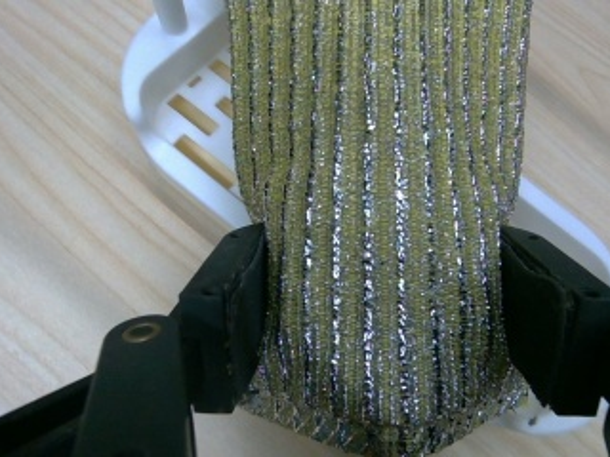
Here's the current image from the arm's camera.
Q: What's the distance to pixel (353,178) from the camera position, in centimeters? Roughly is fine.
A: Close to 8 centimeters.
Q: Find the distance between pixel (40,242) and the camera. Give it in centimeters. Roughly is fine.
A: 13 centimeters, roughly.
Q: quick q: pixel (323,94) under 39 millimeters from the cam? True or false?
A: False
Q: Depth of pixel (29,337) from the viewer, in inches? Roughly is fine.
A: Looks like 5 inches.
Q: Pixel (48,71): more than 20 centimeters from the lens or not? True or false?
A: False
